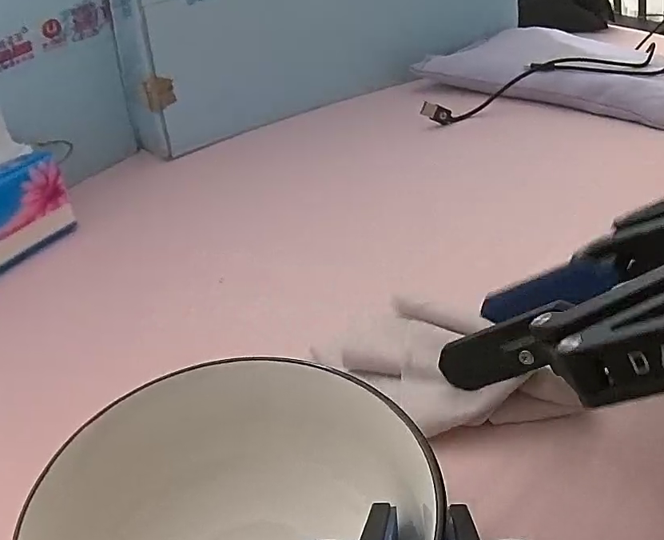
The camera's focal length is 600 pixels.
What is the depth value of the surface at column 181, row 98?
about 490 millimeters
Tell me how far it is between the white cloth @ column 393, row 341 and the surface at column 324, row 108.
about 394 millimeters
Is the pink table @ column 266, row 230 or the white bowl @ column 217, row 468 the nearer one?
the white bowl
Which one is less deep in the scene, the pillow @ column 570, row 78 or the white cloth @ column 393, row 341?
the white cloth
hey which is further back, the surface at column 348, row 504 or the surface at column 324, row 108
the surface at column 324, row 108
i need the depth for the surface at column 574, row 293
about 198 millimeters
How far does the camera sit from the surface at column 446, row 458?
about 196 millimeters
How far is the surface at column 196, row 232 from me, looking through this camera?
about 377 millimeters
